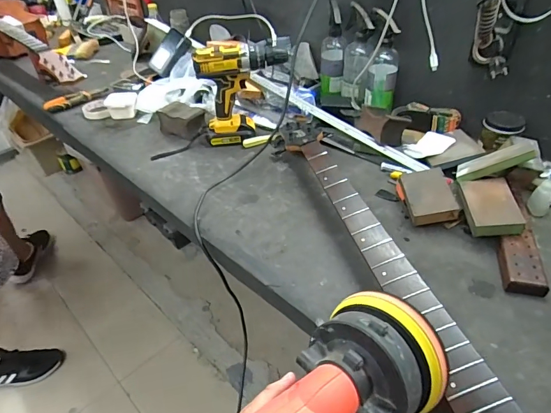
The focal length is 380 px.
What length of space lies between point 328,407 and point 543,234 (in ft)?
1.73

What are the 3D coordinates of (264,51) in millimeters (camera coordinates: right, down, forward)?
(-21, -314, 782)

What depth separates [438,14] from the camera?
75.5 centimetres

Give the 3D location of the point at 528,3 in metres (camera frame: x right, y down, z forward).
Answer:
(0.435, -0.349, 0.661)

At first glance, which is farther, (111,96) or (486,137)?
(111,96)

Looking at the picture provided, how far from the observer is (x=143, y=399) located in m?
1.20

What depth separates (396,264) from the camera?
0.52 meters

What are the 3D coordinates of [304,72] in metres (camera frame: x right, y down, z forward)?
(0.080, -0.371, 1.060)

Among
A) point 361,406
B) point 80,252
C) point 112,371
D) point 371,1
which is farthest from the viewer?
point 80,252

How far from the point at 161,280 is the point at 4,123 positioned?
1.30m

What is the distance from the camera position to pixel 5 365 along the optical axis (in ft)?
3.92

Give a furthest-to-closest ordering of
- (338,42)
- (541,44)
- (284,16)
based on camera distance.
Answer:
(284,16), (338,42), (541,44)

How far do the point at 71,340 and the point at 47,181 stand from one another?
1117 mm

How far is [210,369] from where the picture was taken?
4.129 feet

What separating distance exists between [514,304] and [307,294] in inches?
11.19

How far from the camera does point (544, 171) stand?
0.70m

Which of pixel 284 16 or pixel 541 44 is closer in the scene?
pixel 541 44

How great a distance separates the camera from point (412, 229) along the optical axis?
0.64 meters

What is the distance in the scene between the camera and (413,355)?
32.0 cm

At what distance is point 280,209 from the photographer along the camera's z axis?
69.9 centimetres

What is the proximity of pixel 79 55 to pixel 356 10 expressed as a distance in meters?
1.08

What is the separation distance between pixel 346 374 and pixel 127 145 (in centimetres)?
76.2

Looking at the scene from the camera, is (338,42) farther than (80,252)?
No
